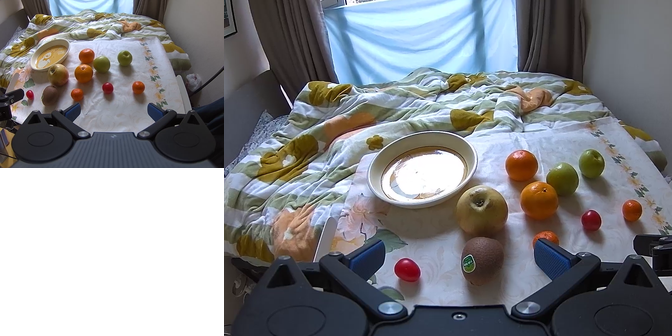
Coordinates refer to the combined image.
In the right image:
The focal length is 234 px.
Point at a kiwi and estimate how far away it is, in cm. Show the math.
Location: (482, 260)
Endpoints: (477, 285), (486, 237)
Size in pixels = sqrt((486 - 477)^2 + (285 - 237)^2) = 49 px
True size: about 5.7 cm
Depth = focal length * true size / size in pixels = 234 * 5.7 / 49 = 27.2 cm
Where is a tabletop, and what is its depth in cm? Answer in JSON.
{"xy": [522, 285], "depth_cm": 26.1}
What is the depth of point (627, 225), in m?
0.296
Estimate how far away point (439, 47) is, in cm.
133.2
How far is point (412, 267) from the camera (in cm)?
27.1
